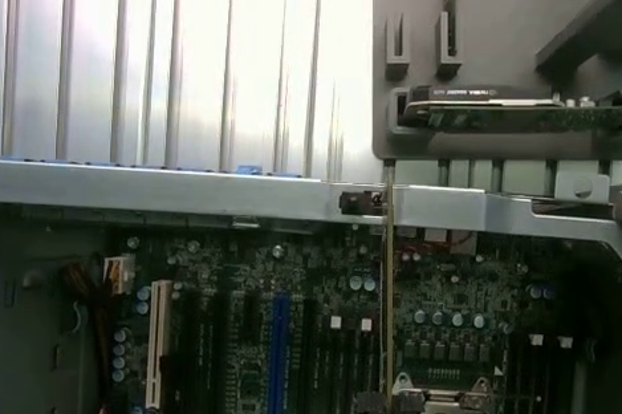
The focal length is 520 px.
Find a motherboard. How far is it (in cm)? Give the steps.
Pixel: (249, 333)
Edges: (112, 366), (570, 343)
Span in the image = √((570 − 112)² + (366 − 343)²) = 459 px
True span ≈ 31.1 cm
Depth = focal length × true span / span in the image = 520 × 31.1 / 459 = 35.2 cm
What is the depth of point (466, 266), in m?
0.365
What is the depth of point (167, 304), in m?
0.353
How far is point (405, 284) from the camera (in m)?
0.365
